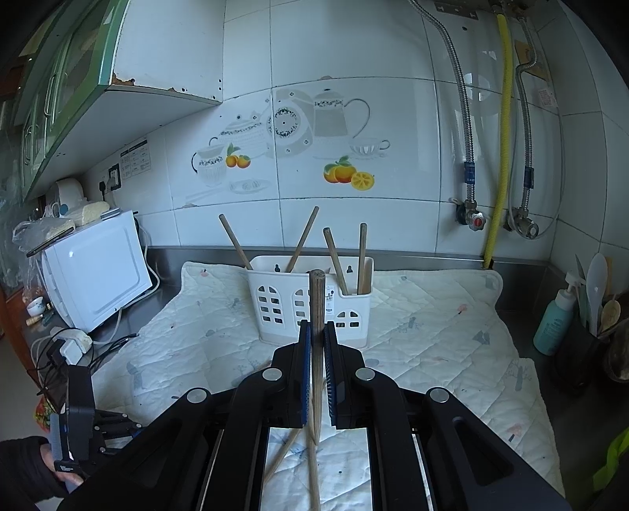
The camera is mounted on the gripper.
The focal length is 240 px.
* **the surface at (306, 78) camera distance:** 14.9 in
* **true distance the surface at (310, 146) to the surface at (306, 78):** 6.0 in
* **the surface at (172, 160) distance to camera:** 20.5 in
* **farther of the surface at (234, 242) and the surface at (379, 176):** the surface at (379, 176)
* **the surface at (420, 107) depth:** 13.9 in
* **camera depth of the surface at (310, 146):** 17.3 in
